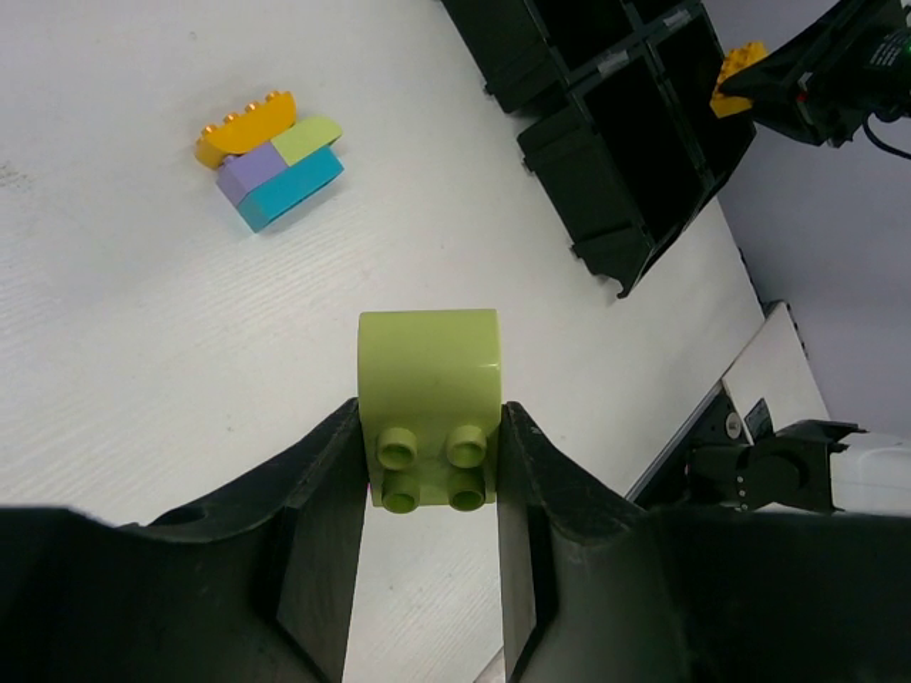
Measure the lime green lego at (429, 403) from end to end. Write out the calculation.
Real size ~ 4.8 cm
Opposite edges: (427, 310), (432, 505)
Apparent size = sqrt((432 - 427)**2 + (505 - 310)**2) = 195 px
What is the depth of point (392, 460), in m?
0.13
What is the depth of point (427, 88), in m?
0.43
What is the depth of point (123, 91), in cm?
31.5
